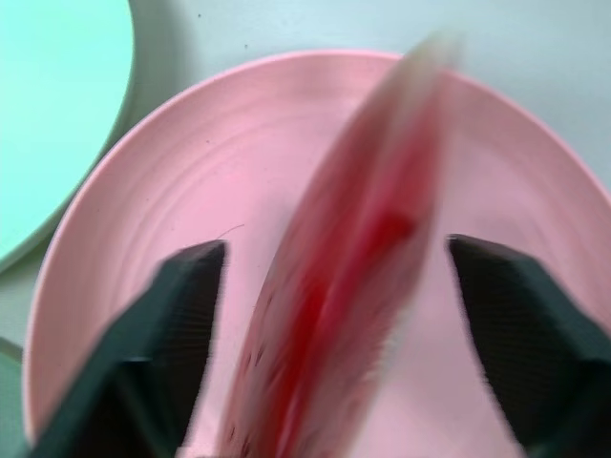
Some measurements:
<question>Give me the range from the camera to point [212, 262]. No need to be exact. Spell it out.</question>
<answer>nine centimetres</answer>
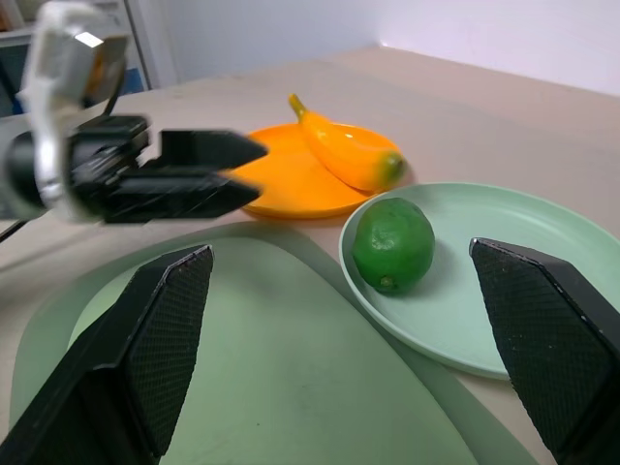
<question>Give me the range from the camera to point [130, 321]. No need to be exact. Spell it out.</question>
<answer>six centimetres</answer>
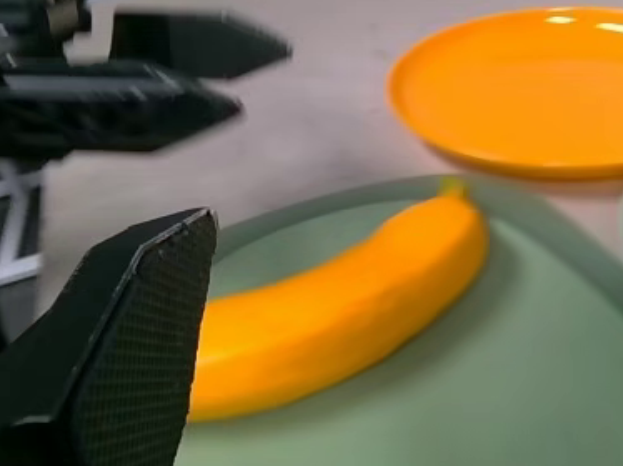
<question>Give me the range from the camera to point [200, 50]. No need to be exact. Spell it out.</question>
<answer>twenty-eight centimetres</answer>
